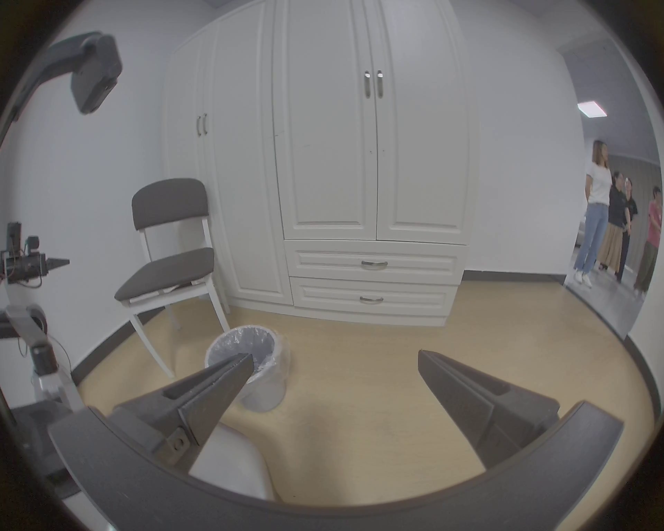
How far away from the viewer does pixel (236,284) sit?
Approx. 96.6 centimetres.
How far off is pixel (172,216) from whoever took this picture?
Approx. 65.6 centimetres.
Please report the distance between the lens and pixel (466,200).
Approx. 56.0 centimetres.
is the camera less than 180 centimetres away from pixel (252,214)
Yes.
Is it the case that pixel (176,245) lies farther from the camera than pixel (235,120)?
Yes.
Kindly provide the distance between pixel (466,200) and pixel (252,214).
Approx. 89.7 centimetres.
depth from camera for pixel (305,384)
Approx. 60.3 centimetres.
